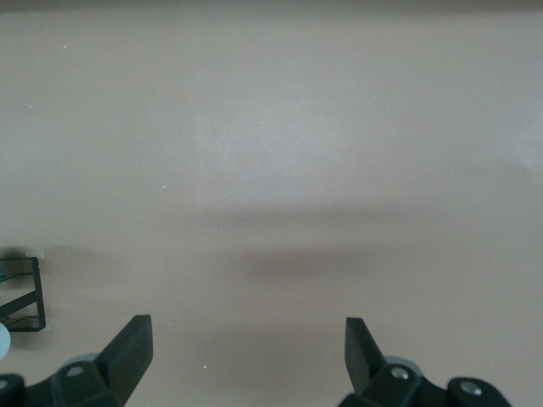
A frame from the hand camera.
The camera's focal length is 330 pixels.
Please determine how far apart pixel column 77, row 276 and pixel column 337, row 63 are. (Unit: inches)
Somewhere around 22.3 inches.
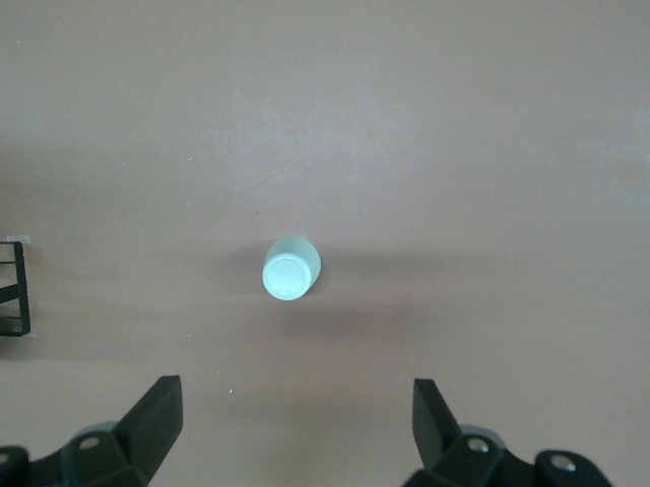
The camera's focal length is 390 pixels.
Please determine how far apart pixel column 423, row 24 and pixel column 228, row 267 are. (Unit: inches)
Somewhere around 15.7 inches.
